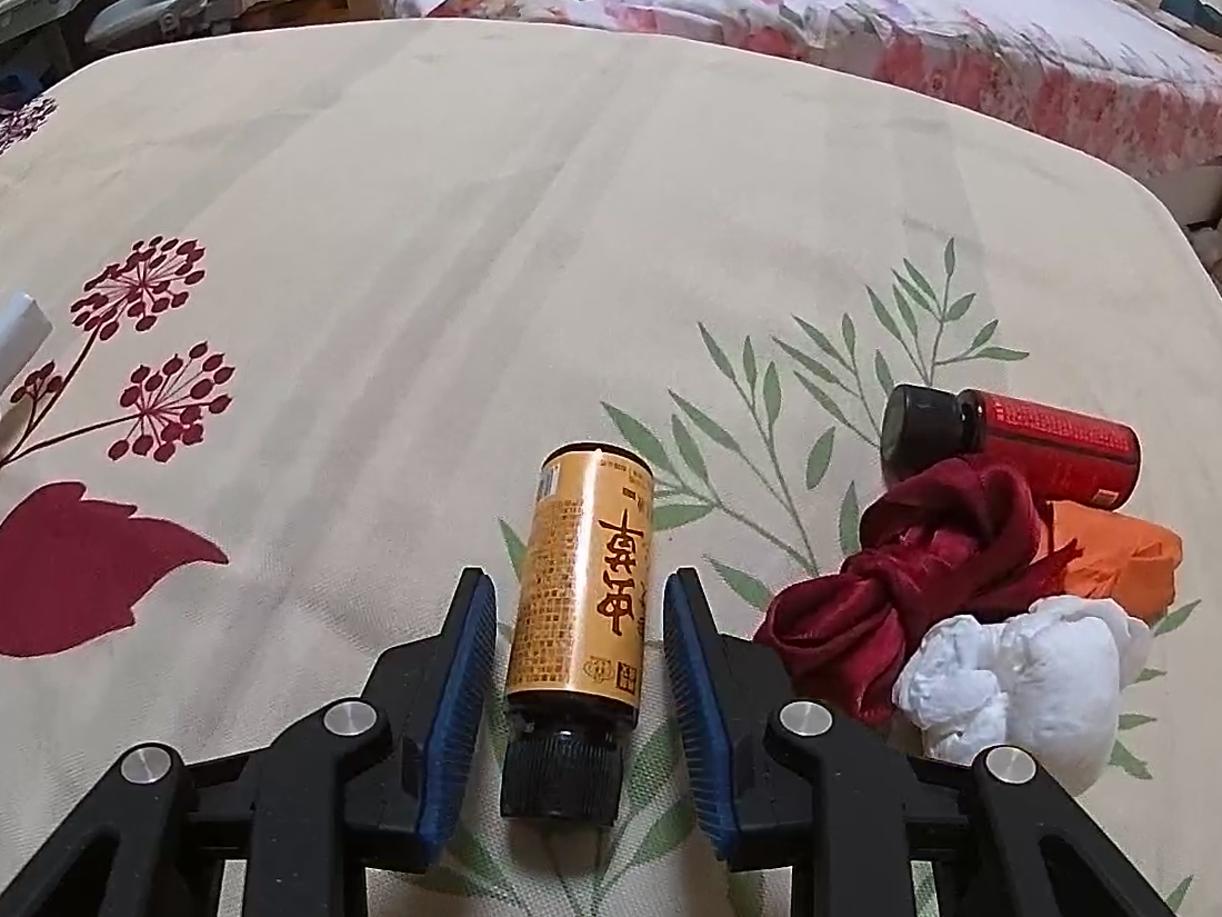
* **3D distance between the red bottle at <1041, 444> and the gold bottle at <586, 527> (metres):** 0.111
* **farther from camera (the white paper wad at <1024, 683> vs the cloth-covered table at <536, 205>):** cloth-covered table
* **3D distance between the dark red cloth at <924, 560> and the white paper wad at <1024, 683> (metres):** 0.033
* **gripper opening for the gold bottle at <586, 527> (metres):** 0.021
